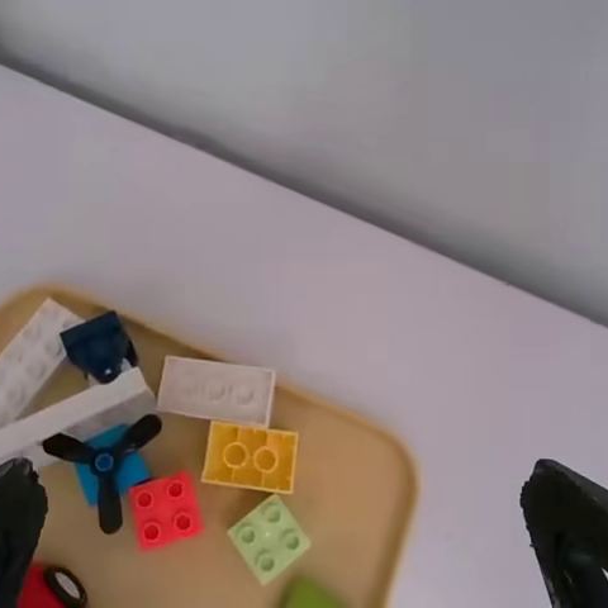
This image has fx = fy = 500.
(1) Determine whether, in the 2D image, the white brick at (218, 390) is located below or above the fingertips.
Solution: above
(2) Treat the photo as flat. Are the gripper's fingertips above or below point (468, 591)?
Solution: above
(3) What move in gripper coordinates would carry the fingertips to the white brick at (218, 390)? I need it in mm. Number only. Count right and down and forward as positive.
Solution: -34, 94, 164
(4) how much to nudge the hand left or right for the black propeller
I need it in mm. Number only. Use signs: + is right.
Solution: -89
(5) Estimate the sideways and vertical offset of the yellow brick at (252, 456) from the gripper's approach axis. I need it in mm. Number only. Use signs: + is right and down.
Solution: -14, 115
